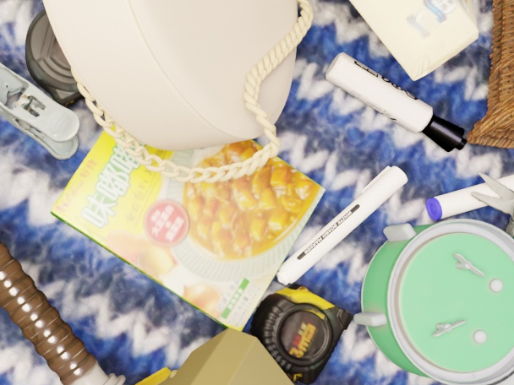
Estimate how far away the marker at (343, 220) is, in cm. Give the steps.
Edges: (279, 283), (401, 169)
Actual size parallel to the image plane ≈ 13.1 cm
Size in the image = √((401 - 279)² + (283 - 169)²) = 167 px
Focal length ≈ 780 px
Distance = focal length · actual size / size in the image = 780 · 13.1 / 167 = 61.2 cm
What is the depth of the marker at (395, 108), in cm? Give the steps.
Edges: (330, 63), (463, 145)
Actual size parallel to the image plane ≈ 12.6 cm
Size in the image = √((463 - 330)² + (145 - 63)²) = 156 px
Distance = focal length · actual size / size in the image = 780 · 12.6 / 156 = 63.0 cm
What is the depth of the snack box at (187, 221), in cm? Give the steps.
Edges: (94, 143), (281, 266)
Actual size parallel to the image plane ≈ 17.0 cm
Size in the image = √((281 - 94)² + (266 - 143)²) = 224 px
Distance = focal length · actual size / size in the image = 780 · 17.0 / 224 = 59.2 cm
